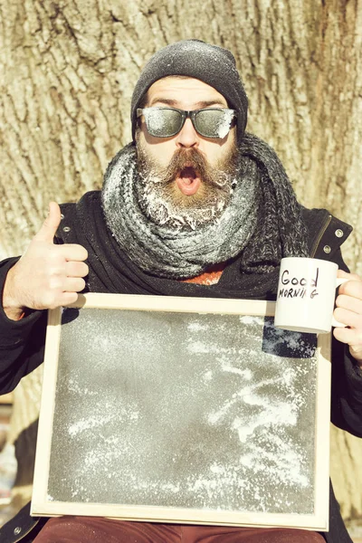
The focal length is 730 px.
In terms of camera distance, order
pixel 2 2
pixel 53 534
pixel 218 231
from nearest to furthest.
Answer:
pixel 53 534 < pixel 218 231 < pixel 2 2

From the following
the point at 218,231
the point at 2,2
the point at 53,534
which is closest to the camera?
the point at 53,534

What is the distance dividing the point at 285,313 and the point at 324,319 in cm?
12

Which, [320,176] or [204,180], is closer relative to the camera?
[204,180]

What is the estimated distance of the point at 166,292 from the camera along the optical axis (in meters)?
2.77

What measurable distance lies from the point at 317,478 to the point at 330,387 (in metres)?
0.37

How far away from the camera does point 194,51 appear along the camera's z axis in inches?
118

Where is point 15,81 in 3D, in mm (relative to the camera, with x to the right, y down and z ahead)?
(-842, -966, 3707)

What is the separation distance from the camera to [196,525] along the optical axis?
2518 millimetres

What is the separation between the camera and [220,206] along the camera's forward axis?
2922 millimetres

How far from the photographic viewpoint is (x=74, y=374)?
8.08 ft

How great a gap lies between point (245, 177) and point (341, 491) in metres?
1.96

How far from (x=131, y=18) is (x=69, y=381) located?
2.04m

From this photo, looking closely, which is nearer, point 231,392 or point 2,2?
point 231,392

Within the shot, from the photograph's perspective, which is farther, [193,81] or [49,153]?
[49,153]

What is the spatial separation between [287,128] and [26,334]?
1.92 m

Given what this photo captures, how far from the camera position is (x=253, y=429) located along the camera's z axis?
7.84 ft

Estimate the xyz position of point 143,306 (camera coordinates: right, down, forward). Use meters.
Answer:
(-0.13, 0.12, 2.49)

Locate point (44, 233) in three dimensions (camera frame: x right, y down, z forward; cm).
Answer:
(-46, -13, 244)

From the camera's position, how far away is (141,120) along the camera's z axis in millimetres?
3080

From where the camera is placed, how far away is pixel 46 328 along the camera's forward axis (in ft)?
8.91

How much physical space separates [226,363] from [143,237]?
0.67 m

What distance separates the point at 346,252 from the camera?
153 inches
